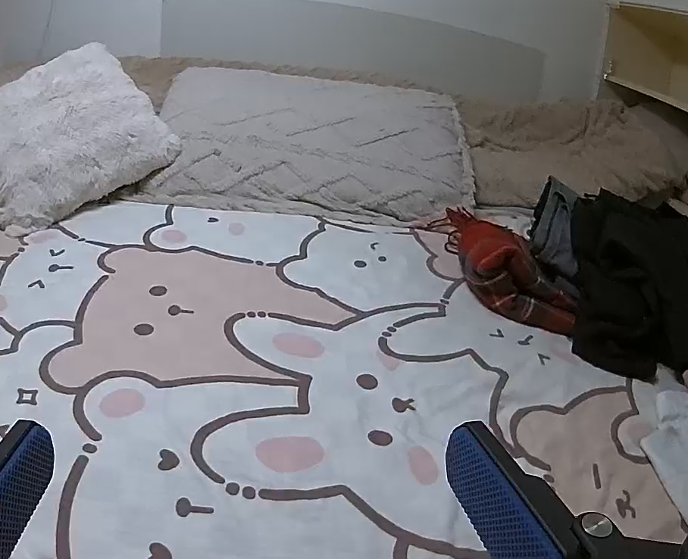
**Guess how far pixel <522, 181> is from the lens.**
~102.1 cm

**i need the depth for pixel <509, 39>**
~123.0 cm

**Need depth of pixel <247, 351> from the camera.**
~52.4 cm

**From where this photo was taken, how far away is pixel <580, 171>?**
~107.9 cm

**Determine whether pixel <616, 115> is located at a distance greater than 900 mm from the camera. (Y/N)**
Y

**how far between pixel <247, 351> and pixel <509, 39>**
~124.4 cm

